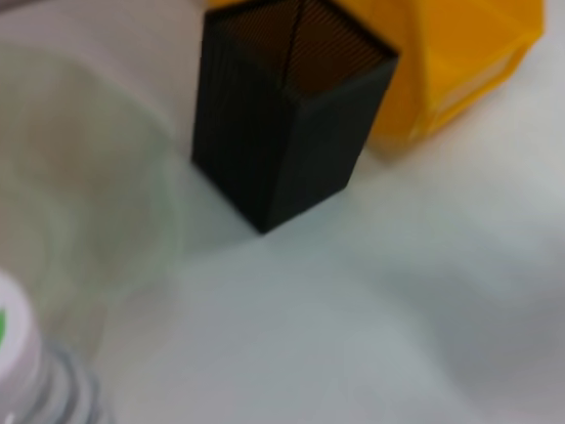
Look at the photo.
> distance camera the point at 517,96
478 mm.
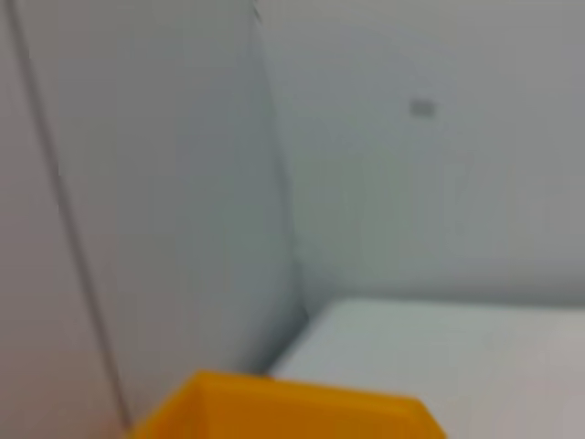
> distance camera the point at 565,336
664 mm.
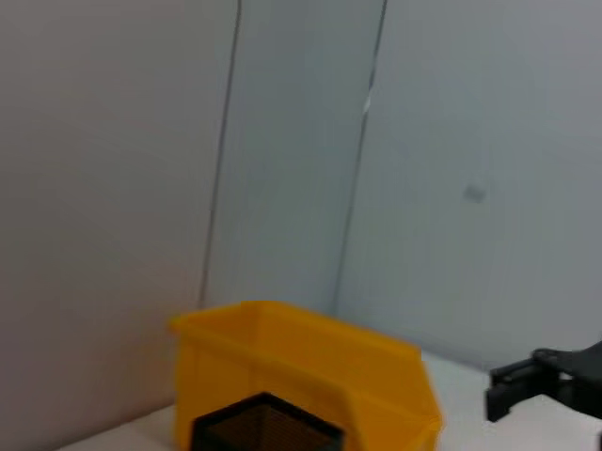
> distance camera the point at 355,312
945 mm.
